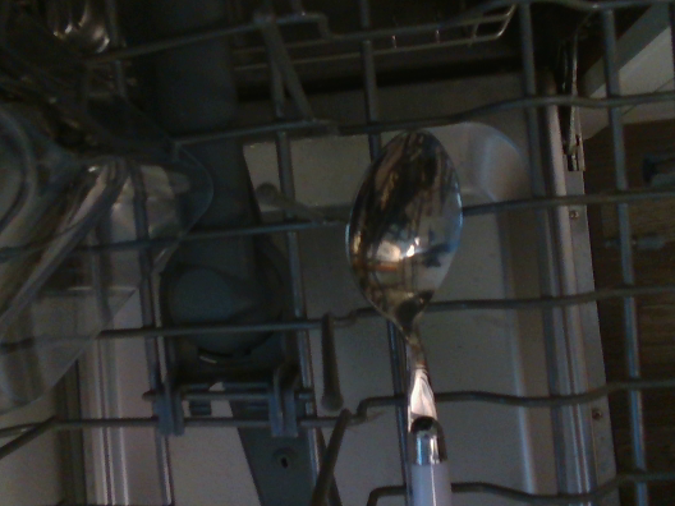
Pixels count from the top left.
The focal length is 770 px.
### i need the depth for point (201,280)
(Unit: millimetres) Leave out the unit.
247

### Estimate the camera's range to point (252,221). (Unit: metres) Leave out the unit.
0.250

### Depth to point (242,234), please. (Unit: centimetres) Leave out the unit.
23.8

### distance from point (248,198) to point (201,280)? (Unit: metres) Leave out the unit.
0.031

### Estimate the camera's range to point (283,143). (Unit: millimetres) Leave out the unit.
234

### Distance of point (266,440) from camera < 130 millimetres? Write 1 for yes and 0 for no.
0

